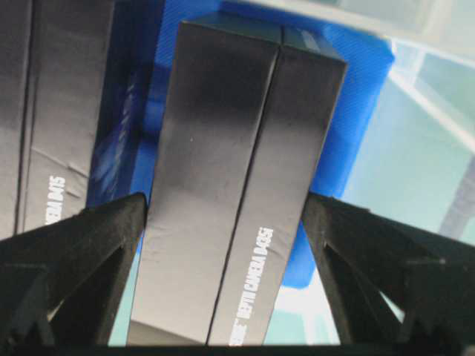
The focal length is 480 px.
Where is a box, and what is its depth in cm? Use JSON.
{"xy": [307, 79], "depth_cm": 13.3}
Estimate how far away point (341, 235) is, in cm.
13.5
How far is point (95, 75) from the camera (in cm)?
15.1
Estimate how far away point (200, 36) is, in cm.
13.0
